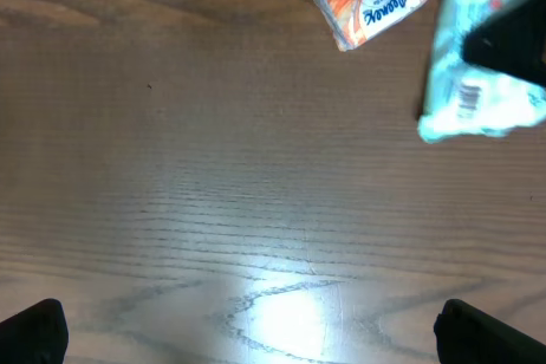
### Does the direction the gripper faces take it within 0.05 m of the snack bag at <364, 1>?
no

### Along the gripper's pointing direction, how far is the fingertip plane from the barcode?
0.167 m

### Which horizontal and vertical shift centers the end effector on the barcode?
0.137 m right; 0.022 m up

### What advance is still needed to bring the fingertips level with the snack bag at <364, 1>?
0.160 m

